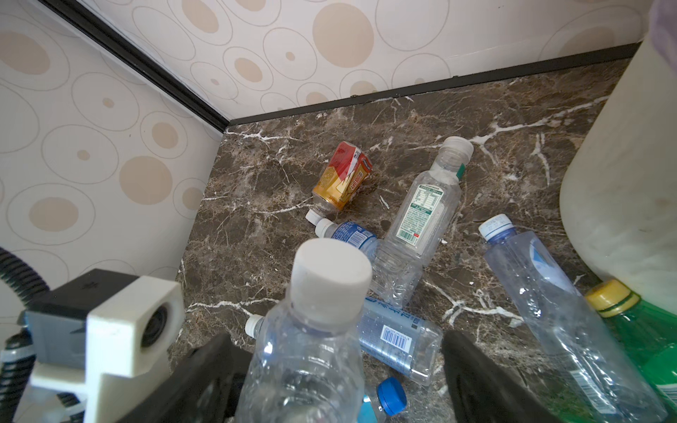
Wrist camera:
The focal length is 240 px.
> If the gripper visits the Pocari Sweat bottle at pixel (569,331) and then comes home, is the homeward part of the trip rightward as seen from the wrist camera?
No
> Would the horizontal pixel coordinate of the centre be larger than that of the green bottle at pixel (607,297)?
No
